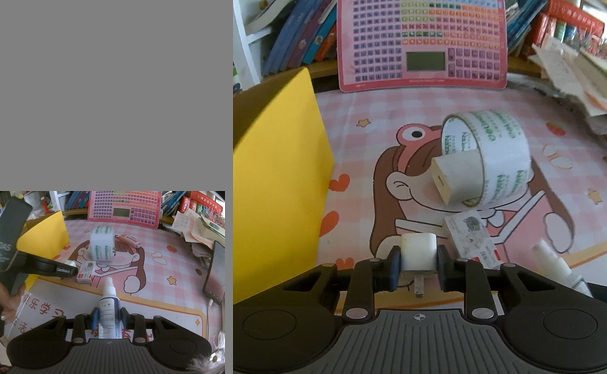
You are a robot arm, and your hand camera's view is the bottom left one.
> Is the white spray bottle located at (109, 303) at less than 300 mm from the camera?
yes
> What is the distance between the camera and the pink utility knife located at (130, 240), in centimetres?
Maybe 28.0 cm.
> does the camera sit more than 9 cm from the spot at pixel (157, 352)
no
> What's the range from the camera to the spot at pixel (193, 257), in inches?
It's about 10.0 in away.
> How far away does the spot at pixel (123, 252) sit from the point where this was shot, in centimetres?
Somewhere near 26.6 cm.
